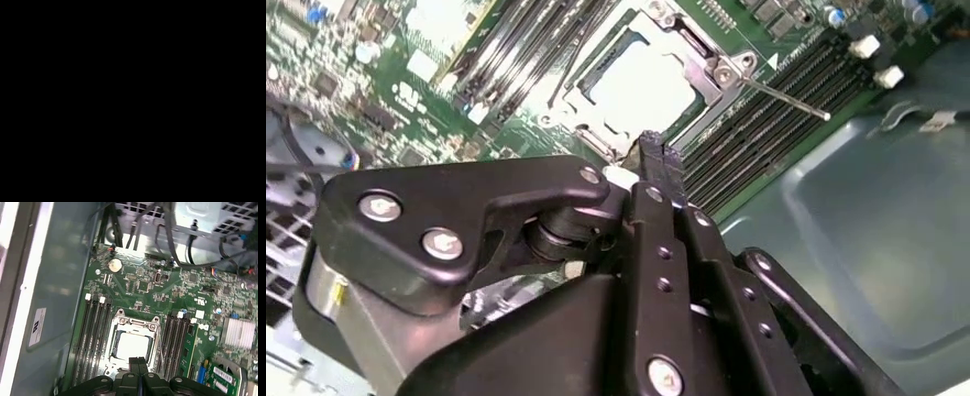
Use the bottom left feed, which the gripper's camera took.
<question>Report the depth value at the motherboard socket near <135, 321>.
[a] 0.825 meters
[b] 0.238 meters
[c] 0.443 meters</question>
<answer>b</answer>
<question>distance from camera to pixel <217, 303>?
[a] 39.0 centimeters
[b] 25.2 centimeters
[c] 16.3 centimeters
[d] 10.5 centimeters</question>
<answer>b</answer>
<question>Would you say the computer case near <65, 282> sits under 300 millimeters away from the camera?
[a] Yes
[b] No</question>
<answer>a</answer>
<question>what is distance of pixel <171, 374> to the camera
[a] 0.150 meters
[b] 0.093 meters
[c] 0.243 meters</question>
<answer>c</answer>
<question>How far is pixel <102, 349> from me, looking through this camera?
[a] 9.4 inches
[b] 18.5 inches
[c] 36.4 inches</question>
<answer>a</answer>
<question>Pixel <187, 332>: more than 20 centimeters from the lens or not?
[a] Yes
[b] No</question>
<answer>a</answer>
